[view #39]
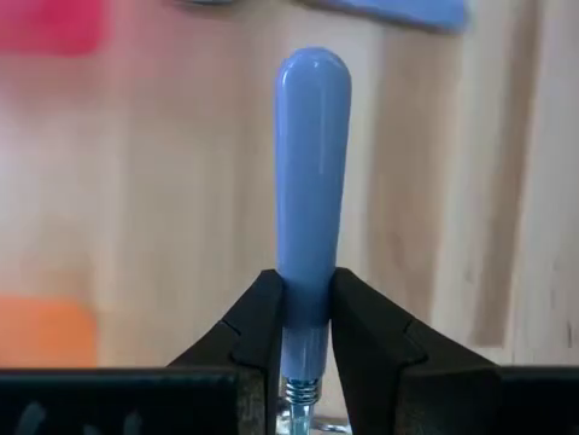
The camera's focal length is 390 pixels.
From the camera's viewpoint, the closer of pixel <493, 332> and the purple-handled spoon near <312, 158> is the purple-handled spoon near <312, 158>.
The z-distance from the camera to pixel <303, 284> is 0.09 m.
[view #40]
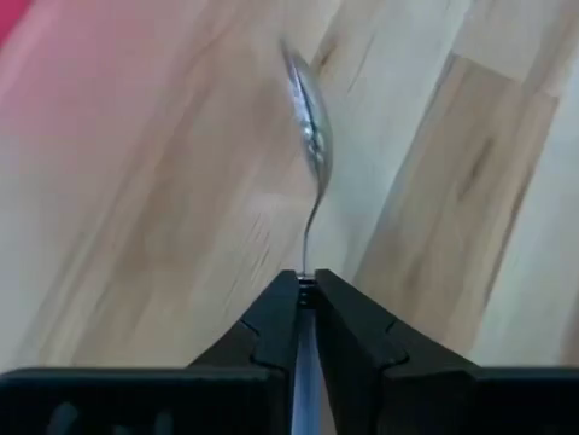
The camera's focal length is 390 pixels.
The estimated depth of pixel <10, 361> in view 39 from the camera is 0.21 m.
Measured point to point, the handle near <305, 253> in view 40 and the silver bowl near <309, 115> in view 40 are 0.05 m apart.
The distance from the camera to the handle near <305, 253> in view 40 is 0.13 m.
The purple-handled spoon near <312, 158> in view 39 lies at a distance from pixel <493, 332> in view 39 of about 0.19 m.
